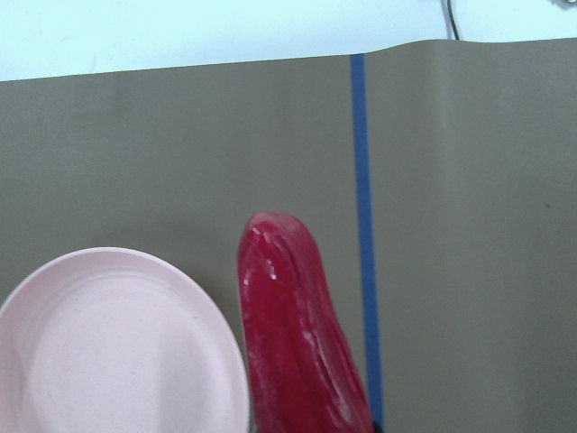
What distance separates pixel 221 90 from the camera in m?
0.33

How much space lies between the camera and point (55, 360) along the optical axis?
0.32 meters

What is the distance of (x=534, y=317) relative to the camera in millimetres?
272

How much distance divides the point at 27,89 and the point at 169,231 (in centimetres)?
18.3

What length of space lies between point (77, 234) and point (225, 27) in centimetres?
25.7

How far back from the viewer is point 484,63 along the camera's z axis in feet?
0.97

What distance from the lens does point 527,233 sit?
0.28 metres

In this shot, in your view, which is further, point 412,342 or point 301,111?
point 301,111

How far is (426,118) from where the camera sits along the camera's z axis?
298mm

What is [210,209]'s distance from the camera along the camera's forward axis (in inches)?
12.52

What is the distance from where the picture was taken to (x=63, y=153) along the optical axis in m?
0.34

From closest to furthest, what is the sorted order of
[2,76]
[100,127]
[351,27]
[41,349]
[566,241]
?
[566,241]
[41,349]
[100,127]
[351,27]
[2,76]

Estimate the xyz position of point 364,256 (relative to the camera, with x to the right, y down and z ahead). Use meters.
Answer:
(0.054, 0.027, 0.295)

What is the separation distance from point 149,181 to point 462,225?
0.23 m

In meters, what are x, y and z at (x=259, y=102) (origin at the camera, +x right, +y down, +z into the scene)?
(-0.023, -0.089, 0.322)

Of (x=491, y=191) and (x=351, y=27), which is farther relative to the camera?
(x=351, y=27)

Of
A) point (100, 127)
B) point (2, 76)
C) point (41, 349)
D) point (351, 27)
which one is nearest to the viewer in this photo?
point (41, 349)

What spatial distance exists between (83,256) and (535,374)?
316 millimetres

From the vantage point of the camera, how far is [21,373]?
0.31 meters

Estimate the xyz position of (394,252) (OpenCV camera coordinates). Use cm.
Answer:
(7.4, 2.4, 29.2)

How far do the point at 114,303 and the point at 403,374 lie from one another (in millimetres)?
214

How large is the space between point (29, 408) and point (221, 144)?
24.4 centimetres
